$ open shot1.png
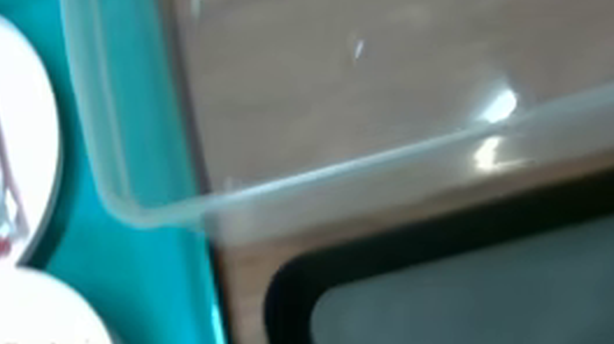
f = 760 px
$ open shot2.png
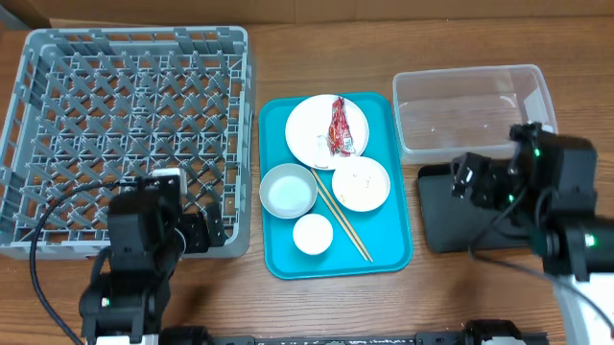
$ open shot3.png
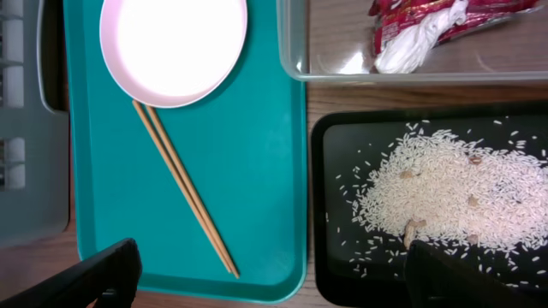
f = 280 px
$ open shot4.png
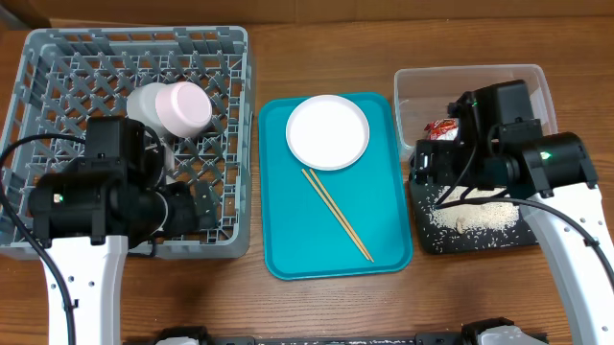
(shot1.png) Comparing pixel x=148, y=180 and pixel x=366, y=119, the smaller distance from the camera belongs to pixel x=148, y=180.
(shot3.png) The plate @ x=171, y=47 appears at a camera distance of thirty-three centimetres.
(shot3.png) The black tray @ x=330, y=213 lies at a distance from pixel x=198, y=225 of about sixteen centimetres.
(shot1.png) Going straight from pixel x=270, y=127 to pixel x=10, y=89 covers fourteen centimetres.
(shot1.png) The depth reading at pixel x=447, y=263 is thirty-three centimetres.
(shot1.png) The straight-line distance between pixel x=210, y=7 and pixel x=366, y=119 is ten centimetres.
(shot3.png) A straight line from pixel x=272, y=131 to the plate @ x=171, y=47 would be sixteen centimetres long.
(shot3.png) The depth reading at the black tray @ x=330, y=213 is thirty-one centimetres.
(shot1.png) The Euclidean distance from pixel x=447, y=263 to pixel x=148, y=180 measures thirteen centimetres.
